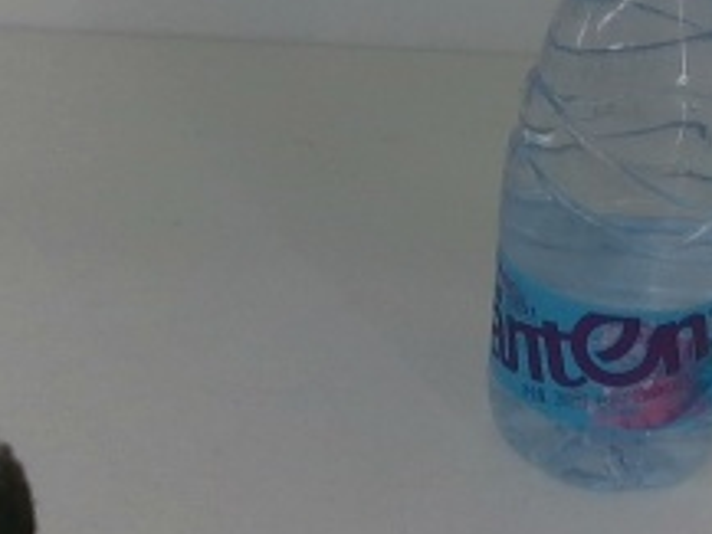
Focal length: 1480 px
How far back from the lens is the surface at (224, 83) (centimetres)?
61.5 cm

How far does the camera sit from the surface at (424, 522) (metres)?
0.396 m

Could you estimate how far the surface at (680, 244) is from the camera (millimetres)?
357 mm

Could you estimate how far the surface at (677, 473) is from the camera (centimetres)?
40.2 cm

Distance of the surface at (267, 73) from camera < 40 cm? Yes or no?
no

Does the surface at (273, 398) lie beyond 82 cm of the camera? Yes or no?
no

